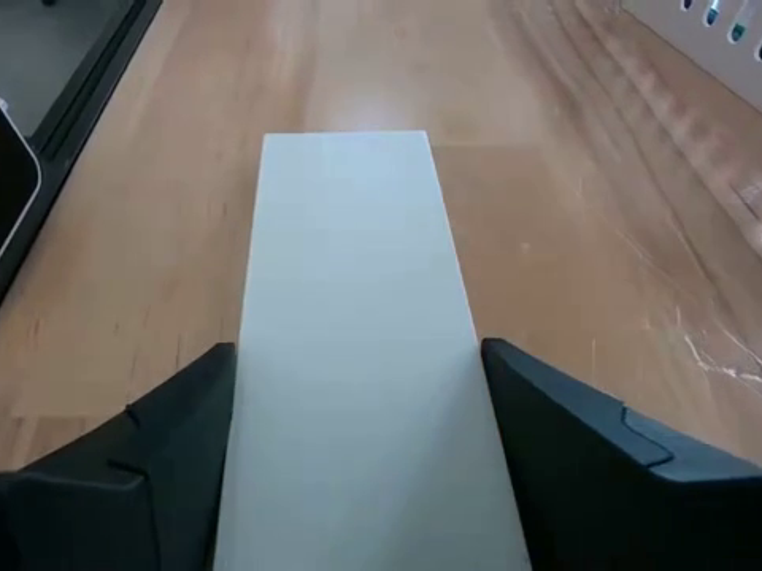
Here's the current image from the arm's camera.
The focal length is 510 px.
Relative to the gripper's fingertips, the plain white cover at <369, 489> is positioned 0.4 centimetres to the left, 0.7 centimetres down and 2.8 centimetres back.
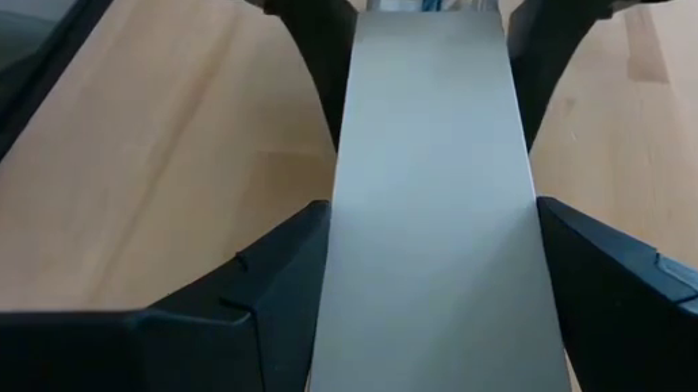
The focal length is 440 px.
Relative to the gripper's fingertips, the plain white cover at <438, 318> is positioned 0.4 centimetres to the left, 0.6 centimetres down and 2.7 centimetres back.
